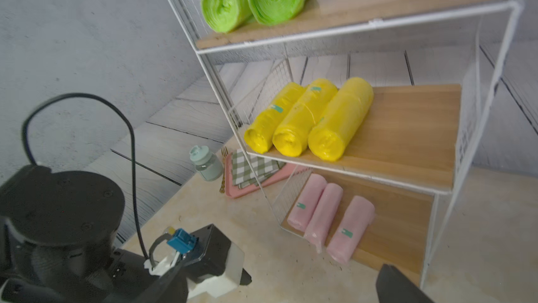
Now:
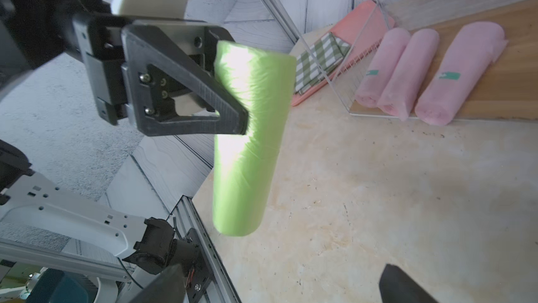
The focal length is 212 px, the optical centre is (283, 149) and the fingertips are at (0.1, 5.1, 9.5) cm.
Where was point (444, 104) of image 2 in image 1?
[342, 254]
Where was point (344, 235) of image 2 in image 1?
out of view
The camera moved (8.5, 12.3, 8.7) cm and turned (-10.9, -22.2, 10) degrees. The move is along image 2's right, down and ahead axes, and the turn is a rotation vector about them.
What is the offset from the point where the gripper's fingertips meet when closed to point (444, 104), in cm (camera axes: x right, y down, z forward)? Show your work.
Same point in image 1: (342, 254)
Lens distortion: small, but non-square pixels can throw off triangulation
Estimated depth ≈ 24.8 cm
Right of the camera ≈ 18.8 cm
Down from the camera ≈ -4.9 cm
Offset = (right, down, depth) − fingertips = (18.8, -4.9, 24.8) − (0.1, 5.1, 9.5) = (18.7, -10.0, 15.3) cm
Between the fingers? no
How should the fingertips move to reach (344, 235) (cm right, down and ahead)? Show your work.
Same point in image 1: out of view, so can't triangulate
Estimated depth ≈ 30.3 cm
Right of the camera ≈ 8.8 cm
Down from the camera ≈ 11.5 cm
Offset = (right, down, depth) − fingertips = (8.8, 11.5, 30.3) − (0.1, 5.1, 9.5) = (8.7, 6.4, 20.8) cm
Between the fingers? no
